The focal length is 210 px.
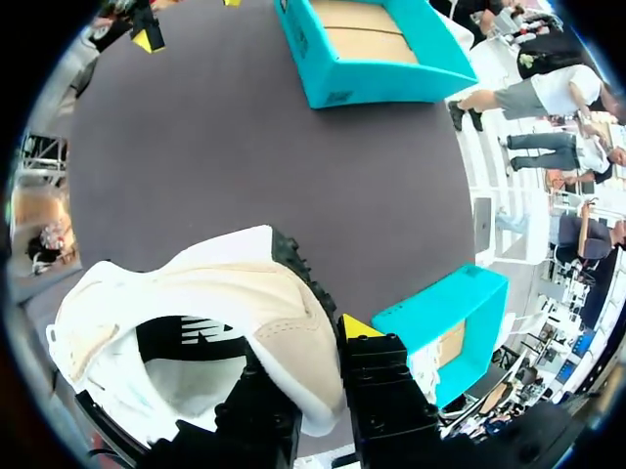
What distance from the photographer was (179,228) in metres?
0.283

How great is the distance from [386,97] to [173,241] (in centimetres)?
45.7

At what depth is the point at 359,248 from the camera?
0.365m

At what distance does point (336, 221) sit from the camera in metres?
0.346

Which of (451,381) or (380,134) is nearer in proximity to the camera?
(380,134)

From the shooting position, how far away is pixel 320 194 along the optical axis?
0.331m

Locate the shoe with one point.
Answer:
[185, 303]

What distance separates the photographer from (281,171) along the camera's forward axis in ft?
1.015

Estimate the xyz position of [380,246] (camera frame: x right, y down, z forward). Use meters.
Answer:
(0.100, 0.012, 0.374)

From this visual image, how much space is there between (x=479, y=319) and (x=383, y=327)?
1.084ft

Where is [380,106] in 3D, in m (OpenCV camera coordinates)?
(0.103, -0.255, 0.324)

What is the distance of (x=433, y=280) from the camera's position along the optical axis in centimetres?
42.4

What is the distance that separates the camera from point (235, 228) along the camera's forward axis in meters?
0.308

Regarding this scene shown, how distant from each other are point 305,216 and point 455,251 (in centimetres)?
36.2

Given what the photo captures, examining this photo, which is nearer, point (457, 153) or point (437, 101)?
point (437, 101)

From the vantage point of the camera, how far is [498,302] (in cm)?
35.0

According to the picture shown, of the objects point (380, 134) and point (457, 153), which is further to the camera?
point (457, 153)

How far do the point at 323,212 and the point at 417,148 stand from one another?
0.769 feet
